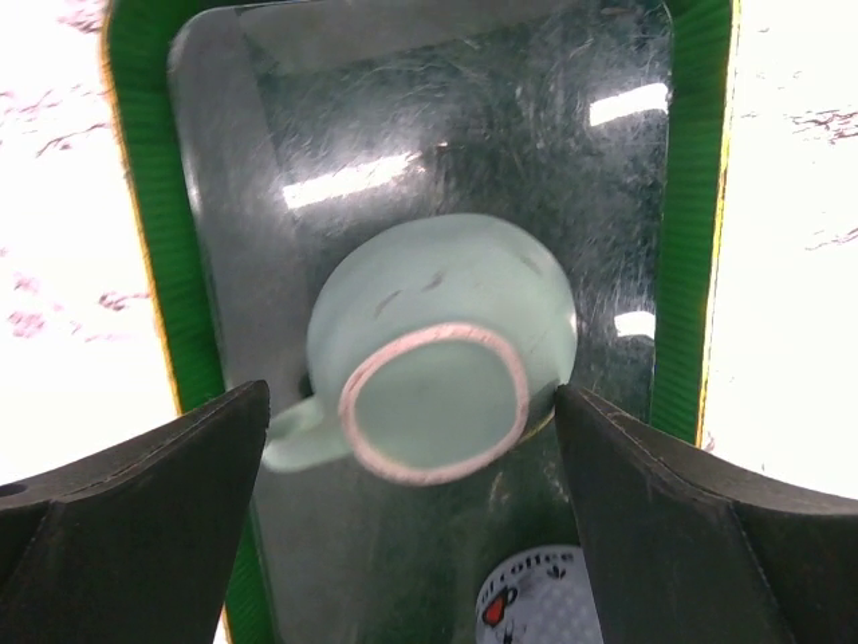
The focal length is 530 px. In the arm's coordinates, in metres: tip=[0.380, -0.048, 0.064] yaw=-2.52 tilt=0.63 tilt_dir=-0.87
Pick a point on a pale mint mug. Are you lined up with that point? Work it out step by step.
Pale mint mug: pixel (435, 356)
Going straight down, the gripper lands at: (410, 394)
Error right in the picture: about 0.008 m
Error up in the picture: about 0.016 m
Picture right, in the arm's axes = (cos(yaw), sin(yaw)) = (cos(-2.52), sin(-2.52)) = (-0.813, -0.582)
Picture up, in the arm's axes = (-sin(yaw), cos(yaw)) = (0.582, -0.813)
Move = error right * picture right + error up * picture up = 0.008 * (-0.813, -0.582) + 0.016 * (0.582, -0.813) = (0.003, -0.018) m
Goal = tip + move = (0.380, -0.048) + (0.003, -0.018) = (0.383, -0.066) m
Length of the move = sqrt(0.003^2 + (-0.018)^2) = 0.018 m
Lined up (within 0.02 m)? 0.018 < 0.02, so yes
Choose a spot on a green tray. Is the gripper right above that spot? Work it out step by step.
Green tray: pixel (141, 243)
Going straight down, the gripper lands at: (410, 394)
Error right in the picture: about -0.090 m
Error up in the picture: about 0.041 m
Picture right, in the arm's axes = (cos(yaw), sin(yaw)) = (cos(-2.52), sin(-2.52)) = (-0.813, -0.582)
Picture up, in the arm's axes = (-sin(yaw), cos(yaw)) = (0.582, -0.813)
Move = error right * picture right + error up * picture up = -0.090 * (-0.813, -0.582) + 0.041 * (0.582, -0.813) = (0.097, 0.019) m
Goal = tip + move = (0.380, -0.048) + (0.097, 0.019) = (0.477, -0.029) m
Length of the move = sqrt(0.097^2 + 0.019^2) = 0.099 m
Lined up (within 0.02 m)? 0.099 >= 0.02, so no
